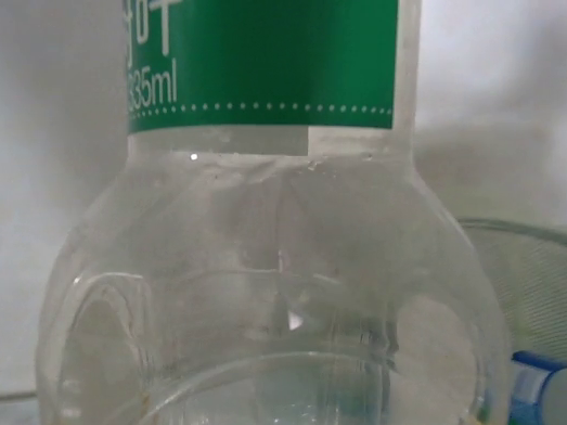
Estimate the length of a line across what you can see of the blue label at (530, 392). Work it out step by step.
Actual size ≈ 5.0 cm
Edges: (520, 422), (543, 357)
Size in pixels = sqrt((543 - 520)^2 + (422 - 357)^2) = 69 px
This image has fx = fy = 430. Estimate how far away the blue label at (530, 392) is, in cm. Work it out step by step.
Depth = focal length * actual size / size in pixels = 430 * 5.0 / 69 = 31.2 cm
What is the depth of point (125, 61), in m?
0.321
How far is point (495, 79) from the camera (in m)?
0.348
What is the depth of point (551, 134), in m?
0.383
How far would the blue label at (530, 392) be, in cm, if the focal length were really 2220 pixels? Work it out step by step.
Depth = focal length * actual size / size in pixels = 2220 * 5.0 / 69 = 160.9 cm
